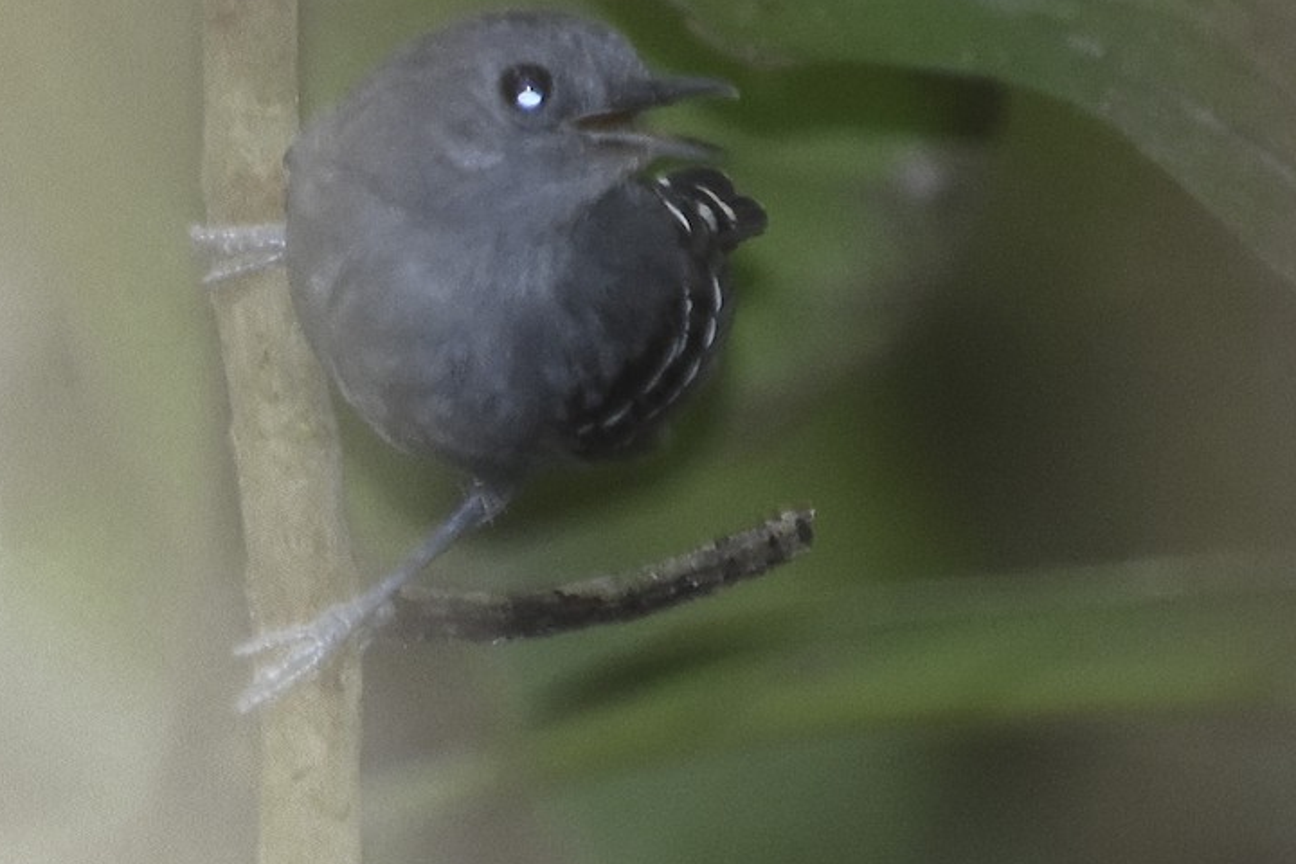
- Report the longest visible dimension of the thin branch at pixel 600,593. (Unit: cm) Return JSON.
- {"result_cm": 4.1}
- The thin branch at pixel 600,593 width (cm)? Return JSON.
- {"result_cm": 0.4}
- What's the depth to the thin branch at pixel 600,593 (cm)? Return JSON.
- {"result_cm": 23.7}
